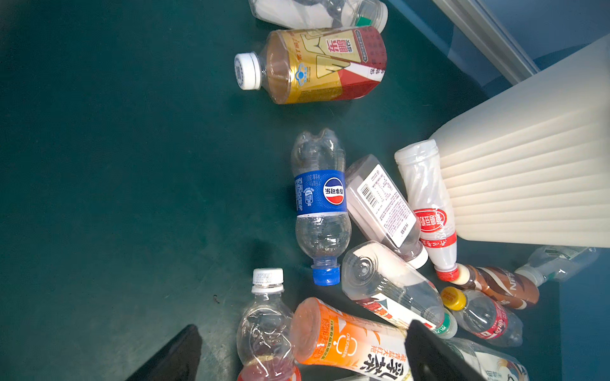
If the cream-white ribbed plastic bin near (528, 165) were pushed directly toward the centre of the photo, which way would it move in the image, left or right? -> left
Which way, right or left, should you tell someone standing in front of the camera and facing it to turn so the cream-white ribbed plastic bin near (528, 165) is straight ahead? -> left
